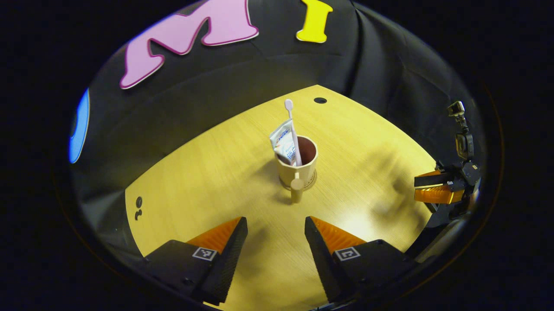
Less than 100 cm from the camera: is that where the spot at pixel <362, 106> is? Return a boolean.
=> True
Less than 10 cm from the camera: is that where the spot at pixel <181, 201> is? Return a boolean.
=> False
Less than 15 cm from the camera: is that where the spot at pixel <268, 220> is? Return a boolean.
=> False
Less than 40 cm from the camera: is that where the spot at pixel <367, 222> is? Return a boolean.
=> True
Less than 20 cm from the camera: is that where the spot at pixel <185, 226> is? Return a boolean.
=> False
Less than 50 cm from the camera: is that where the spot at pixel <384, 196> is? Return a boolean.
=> True
